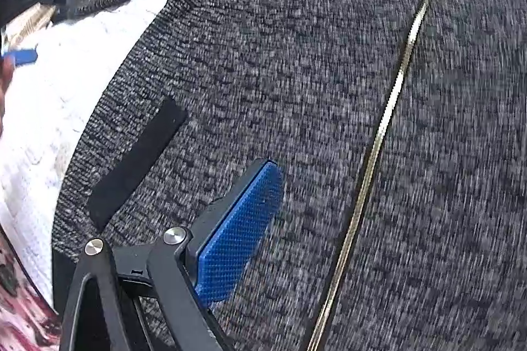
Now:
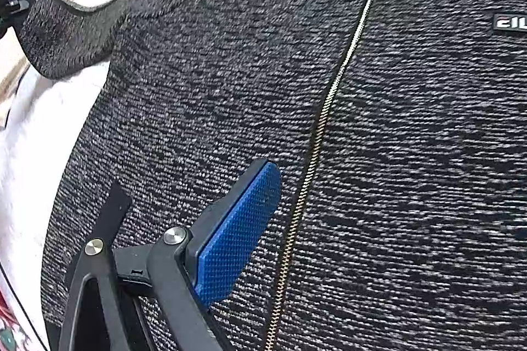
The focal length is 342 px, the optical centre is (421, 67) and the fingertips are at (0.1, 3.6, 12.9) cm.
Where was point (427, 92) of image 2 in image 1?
[507, 24]
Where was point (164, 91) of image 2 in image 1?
[235, 13]
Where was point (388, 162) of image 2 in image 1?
[476, 74]
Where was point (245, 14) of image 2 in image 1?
out of view
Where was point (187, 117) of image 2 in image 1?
[262, 34]
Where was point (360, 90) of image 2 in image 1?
[446, 18]
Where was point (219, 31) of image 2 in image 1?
out of view
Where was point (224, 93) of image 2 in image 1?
[306, 13]
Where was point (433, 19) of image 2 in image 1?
out of view
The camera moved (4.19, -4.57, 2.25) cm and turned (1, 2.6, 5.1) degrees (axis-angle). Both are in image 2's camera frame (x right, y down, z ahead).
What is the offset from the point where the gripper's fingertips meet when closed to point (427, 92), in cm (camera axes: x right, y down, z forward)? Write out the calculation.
In image 1: (507, 24)
Lens distortion: small
With the camera's turn undone = (507, 24) rotated by (-1, -2.6, -5.1) degrees = (487, 24)
Shift in y = 24 − 92 = -68 px
Pixels from centre = 24 − 67 = -43 px
Depth = (focal length × move down − pixels from centre × move ahead) ÷ shift = (342 × (-4.57) − (-43) × 2.25) ÷ (-68) = (-1562.94 − (-96.75)) ÷ (-68) = -1466.19 ÷ (-68) = 21.6 cm
Right of the camera = (x − centre x) × depth ÷ focal length = (427 − 421) × 21.6 ÷ 342 = 0.4 cm
Down from the camera = (y − centre y) × depth ÷ focal length = (92 − 67) × 21.6 ÷ 342 = 1.6 cm
Offset = (right, down, depth) − fingertips = (0.4, 1.6, 21.6) − (0.1, 3.6, 12.9) = (0.3, -2.0, 8.7) cm
Between the fingers? no
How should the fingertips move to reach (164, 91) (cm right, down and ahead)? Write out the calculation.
In image 1: (235, 13)
Lens distortion: too large to triangulate
Depth ≈ 22.0 cm
Right of the camera ≈ -20.9 cm
Down from the camera ≈ 1.9 cm
Offset = (right, down, depth) − fingertips = (-20.9, 1.9, 22.0) − (0.1, 3.6, 12.9) = (-21.0, -1.7, 9.1) cm
Between the fingers? no
